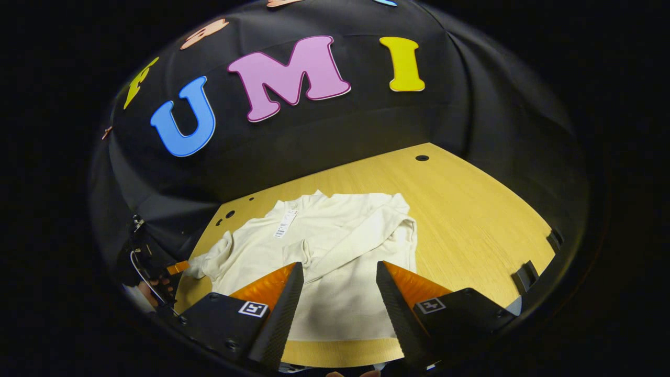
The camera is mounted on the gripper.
Point (246, 211) and point (334, 229): which is further from the camera?
Point (246, 211).
Point (461, 139) and point (229, 283): which is further from the camera?
Point (461, 139).
How far away does point (379, 201) sit from the point where this was shot (cm)?
Around 44.1 cm.
